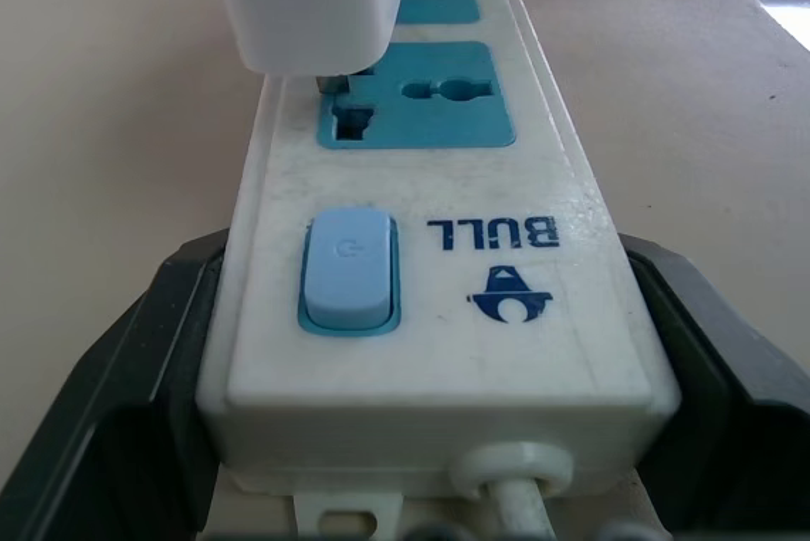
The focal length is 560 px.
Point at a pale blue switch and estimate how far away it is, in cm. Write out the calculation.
Pixel: (348, 286)
Endpoints: (306, 268), (391, 269)
Size in pixels = √((391 − 306)² + (269 − 268)²) = 85 px
Physical size ≈ 1.1 cm
Distance = focal length × physical size / size in pixels = 560 × 1.1 / 85 = 7.2 cm
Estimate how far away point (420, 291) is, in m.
0.072
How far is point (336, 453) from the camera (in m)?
0.068
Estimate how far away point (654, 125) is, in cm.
14.7
